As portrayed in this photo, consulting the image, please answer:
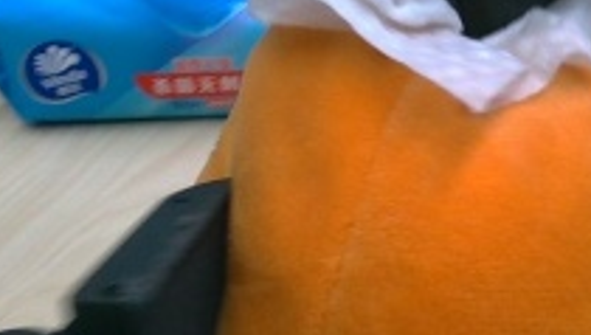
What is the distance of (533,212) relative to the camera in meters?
0.066

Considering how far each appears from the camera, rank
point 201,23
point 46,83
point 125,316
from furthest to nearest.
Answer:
1. point 46,83
2. point 201,23
3. point 125,316

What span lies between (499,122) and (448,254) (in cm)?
1.7

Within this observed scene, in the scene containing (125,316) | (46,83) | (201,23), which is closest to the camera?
(125,316)

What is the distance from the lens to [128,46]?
0.274 m

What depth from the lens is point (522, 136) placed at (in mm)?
69

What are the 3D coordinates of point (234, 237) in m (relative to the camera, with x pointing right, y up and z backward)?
(-0.008, -0.010, -0.086)

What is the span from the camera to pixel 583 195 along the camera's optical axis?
6.8 centimetres

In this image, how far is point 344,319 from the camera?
0.230ft

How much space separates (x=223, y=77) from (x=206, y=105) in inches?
0.75

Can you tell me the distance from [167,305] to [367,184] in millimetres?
26

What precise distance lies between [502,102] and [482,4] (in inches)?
0.67

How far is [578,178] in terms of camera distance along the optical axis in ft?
0.223

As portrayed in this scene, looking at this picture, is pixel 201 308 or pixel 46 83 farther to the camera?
pixel 46 83

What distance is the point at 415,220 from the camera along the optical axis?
0.069 metres

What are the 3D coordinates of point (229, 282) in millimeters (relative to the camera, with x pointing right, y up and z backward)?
(-9, -16, -84)

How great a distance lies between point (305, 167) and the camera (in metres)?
0.078

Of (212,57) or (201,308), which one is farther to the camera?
(212,57)

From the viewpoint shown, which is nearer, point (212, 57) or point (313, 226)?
point (313, 226)

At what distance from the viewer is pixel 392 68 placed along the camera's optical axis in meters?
0.074

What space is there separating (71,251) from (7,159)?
2.91 inches

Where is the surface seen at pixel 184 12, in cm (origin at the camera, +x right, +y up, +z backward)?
(-4.5, 6.5, -26.8)
